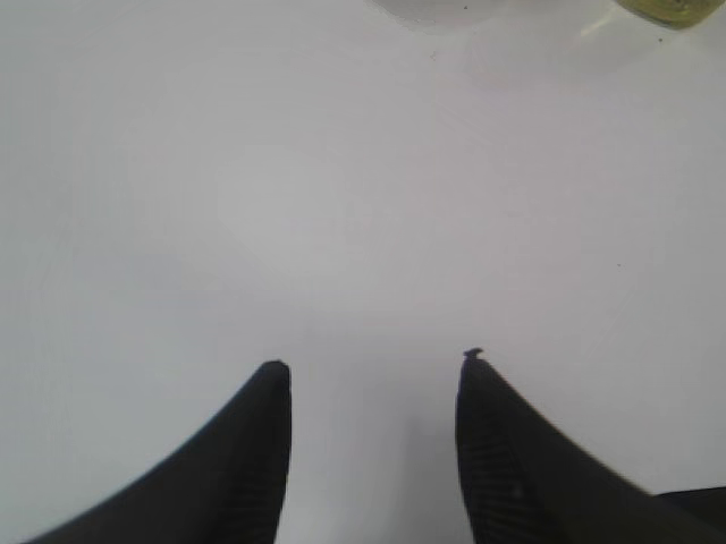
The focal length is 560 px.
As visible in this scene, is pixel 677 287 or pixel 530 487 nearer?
pixel 530 487

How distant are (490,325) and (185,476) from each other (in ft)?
0.848

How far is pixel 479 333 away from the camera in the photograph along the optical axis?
31.6 cm

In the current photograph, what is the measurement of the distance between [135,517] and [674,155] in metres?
0.339

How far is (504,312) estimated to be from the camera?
31.6 centimetres

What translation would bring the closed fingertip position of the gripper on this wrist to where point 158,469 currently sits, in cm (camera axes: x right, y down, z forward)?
(-3.1, -0.2, -4.2)

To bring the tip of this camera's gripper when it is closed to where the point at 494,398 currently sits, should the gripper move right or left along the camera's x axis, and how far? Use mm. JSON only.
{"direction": "right", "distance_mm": 21}

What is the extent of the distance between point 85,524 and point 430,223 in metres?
0.271

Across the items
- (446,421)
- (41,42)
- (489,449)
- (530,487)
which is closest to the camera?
(530,487)

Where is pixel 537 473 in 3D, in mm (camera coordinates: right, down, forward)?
(24, 30, 77)

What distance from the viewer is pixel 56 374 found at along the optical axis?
31.9cm

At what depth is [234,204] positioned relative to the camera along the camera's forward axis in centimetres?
32.5

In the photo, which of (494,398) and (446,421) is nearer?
(494,398)

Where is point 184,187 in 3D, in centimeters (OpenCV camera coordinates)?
(-10.4, -3.8, 32.6)

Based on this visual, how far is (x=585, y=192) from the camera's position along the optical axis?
321 millimetres

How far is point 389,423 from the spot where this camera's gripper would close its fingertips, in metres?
0.202

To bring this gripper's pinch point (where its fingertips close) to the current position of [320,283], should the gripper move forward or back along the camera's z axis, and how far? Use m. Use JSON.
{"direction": "forward", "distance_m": 0.199}

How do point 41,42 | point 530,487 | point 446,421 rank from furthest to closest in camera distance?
point 41,42, point 446,421, point 530,487

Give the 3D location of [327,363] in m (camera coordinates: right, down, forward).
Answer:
(-0.021, 0.062, 0.316)

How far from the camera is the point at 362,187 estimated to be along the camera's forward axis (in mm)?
324

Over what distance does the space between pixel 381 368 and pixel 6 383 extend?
0.213m

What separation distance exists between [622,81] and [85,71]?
314mm

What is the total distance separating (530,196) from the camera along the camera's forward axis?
12.67 inches

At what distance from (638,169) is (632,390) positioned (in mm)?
125

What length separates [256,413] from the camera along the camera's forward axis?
94 millimetres

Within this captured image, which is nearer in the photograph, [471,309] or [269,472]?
[269,472]

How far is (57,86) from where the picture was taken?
1.092ft
